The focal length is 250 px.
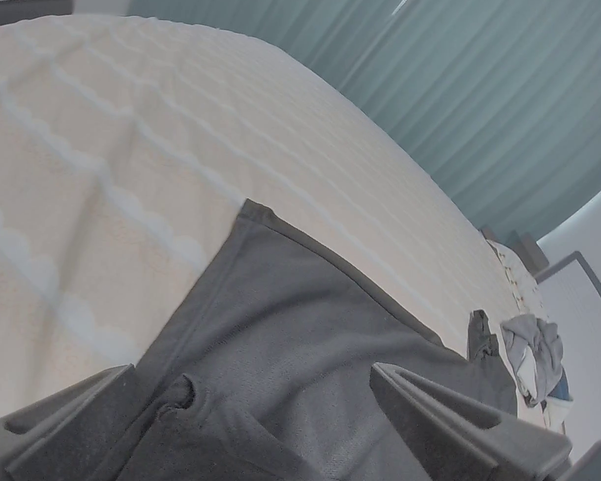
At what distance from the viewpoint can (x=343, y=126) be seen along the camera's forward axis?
64.3 centimetres

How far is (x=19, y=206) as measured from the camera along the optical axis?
92 millimetres

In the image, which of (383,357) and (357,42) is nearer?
(383,357)

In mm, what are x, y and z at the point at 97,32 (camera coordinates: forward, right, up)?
(237, -282, 318)

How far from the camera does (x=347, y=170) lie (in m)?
0.440

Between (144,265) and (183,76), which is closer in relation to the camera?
(144,265)

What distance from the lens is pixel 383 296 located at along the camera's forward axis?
0.264m

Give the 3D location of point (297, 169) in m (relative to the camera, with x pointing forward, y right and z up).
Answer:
(0.324, -0.002, 0.091)

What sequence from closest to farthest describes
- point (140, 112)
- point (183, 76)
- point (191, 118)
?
point (140, 112) → point (191, 118) → point (183, 76)

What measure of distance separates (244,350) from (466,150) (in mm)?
1679

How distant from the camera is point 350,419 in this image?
15.4 centimetres

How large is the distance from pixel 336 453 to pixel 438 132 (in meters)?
1.615

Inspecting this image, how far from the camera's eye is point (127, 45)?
0.896 ft

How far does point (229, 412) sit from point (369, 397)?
4.47 inches

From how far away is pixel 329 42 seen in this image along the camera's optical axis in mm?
1222

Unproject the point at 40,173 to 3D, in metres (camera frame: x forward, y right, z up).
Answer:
(0.111, -0.167, 0.046)

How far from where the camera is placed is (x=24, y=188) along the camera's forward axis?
99 millimetres

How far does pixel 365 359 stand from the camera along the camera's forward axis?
7.70 inches

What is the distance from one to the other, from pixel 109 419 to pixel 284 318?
12.3 cm

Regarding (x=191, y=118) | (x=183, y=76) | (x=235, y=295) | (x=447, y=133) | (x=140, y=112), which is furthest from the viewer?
(x=447, y=133)

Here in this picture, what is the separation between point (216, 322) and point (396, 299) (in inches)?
8.83

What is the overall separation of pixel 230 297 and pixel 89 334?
0.084 m

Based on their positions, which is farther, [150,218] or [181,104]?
[181,104]
